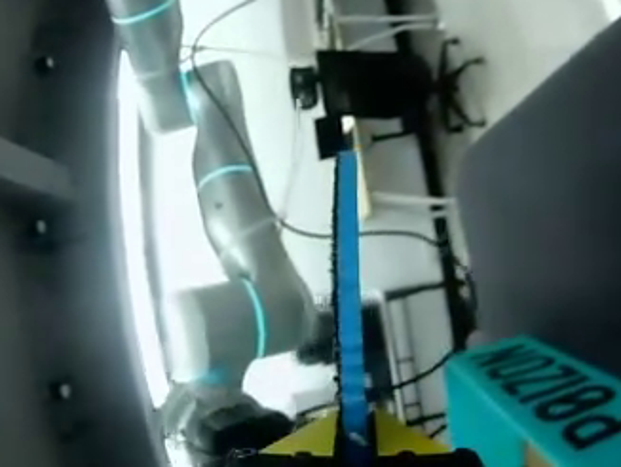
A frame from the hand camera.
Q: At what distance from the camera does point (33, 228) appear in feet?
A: 8.7ft
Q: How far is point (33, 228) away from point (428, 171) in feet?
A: 10.5ft
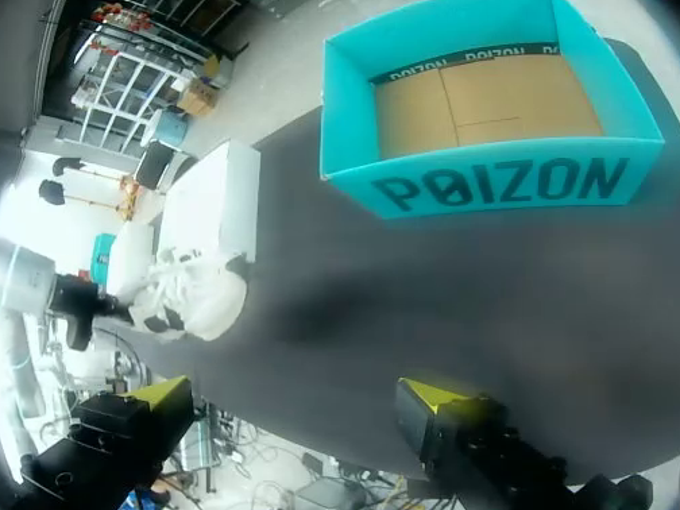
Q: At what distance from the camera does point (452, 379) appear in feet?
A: 1.1ft
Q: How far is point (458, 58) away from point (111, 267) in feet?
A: 5.2ft
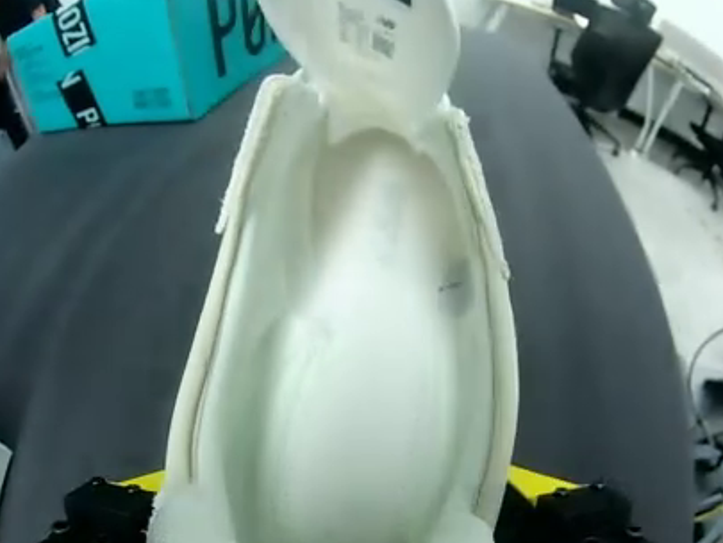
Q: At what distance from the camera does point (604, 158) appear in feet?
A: 6.3ft
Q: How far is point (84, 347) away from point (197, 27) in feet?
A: 0.9ft
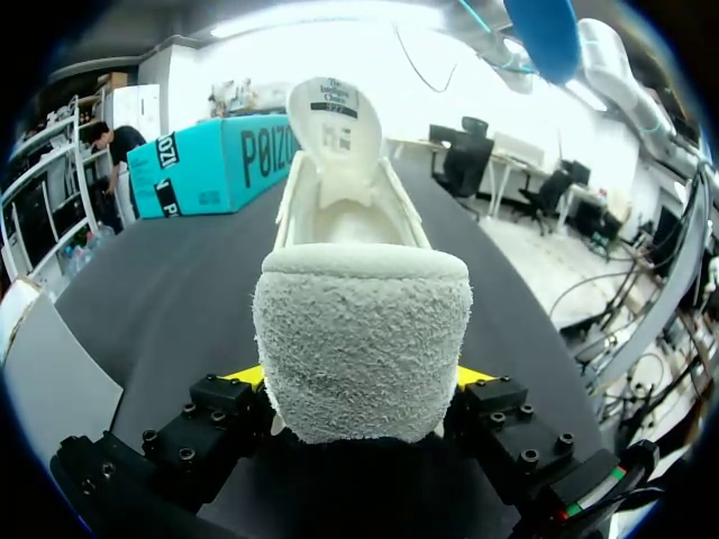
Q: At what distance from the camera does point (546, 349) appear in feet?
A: 0.5ft
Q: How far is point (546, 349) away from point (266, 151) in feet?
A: 1.7ft
